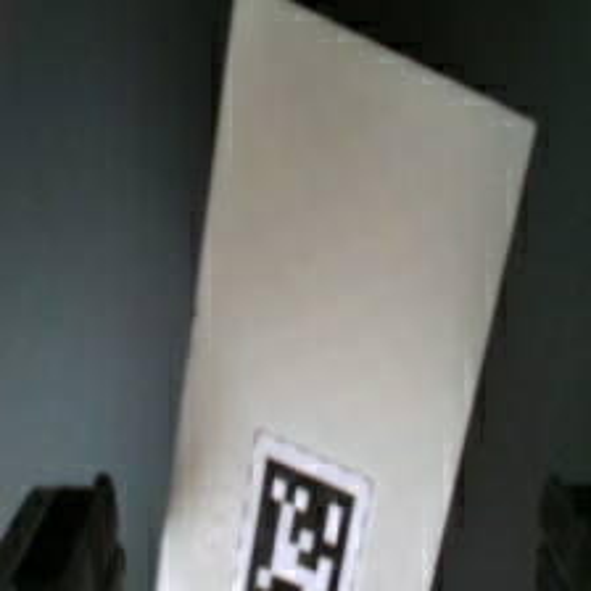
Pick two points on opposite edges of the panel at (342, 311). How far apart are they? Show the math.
Actual size ≈ 6.0 cm
Opposite edges: (199, 292), (490, 331)
Size in the image = sqrt((490 - 199)^2 + (331 - 292)^2) = 294 px
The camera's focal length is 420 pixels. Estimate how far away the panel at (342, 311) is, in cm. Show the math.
Depth = focal length * actual size / size in the image = 420 * 6.0 / 294 = 8.6 cm
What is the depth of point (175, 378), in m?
0.120
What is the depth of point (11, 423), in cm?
12.3
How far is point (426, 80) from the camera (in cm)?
8.1
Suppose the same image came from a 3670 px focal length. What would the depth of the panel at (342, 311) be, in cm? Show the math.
Depth = focal length * actual size / size in the image = 3670 * 6.0 / 294 = 74.9 cm
